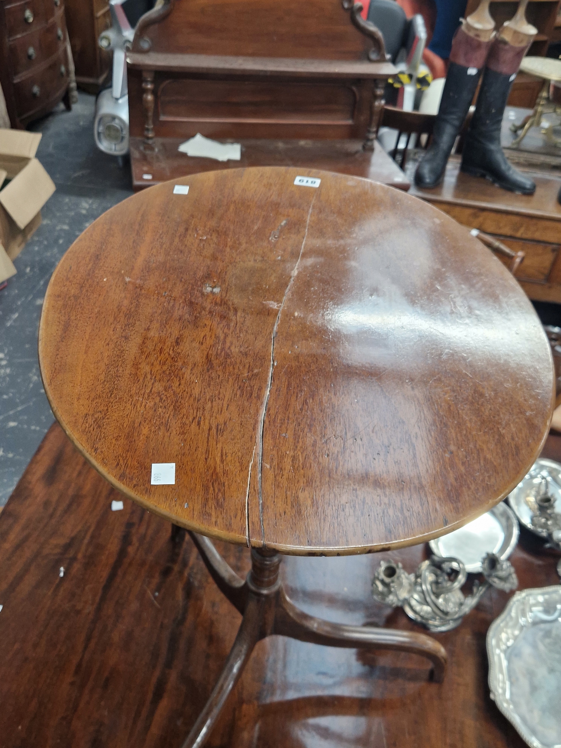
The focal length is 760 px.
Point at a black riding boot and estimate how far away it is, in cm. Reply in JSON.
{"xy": [452, 105], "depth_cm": 175.6}
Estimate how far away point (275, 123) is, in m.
1.85
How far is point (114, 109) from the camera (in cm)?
225.0
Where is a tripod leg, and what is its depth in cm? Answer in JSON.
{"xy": [356, 635], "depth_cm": 110.6}
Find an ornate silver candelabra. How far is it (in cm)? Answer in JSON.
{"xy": [438, 588], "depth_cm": 119.2}
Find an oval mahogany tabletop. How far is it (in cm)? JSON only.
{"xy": [297, 362], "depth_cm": 90.7}
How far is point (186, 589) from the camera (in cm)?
125.1
